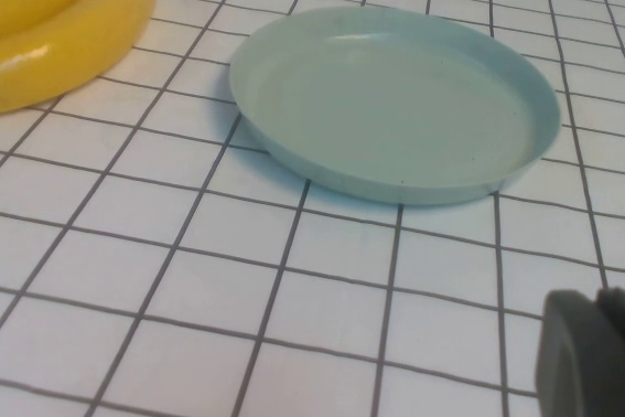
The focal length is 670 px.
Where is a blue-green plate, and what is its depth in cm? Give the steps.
Position in the image: (394, 99)
Opposite edges: (229, 73), (555, 139)
Apparent span = sqrt((555 - 229)^2 + (139 - 73)^2) = 333 px
Real span: about 18.7 cm
Depth = focal length * real span / apparent span = 670 * 18.7 / 333 = 37.6 cm
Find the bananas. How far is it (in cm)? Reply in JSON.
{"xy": [68, 33], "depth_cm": 36.9}
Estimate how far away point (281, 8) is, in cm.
49.7
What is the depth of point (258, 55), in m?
0.413
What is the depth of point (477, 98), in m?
0.419
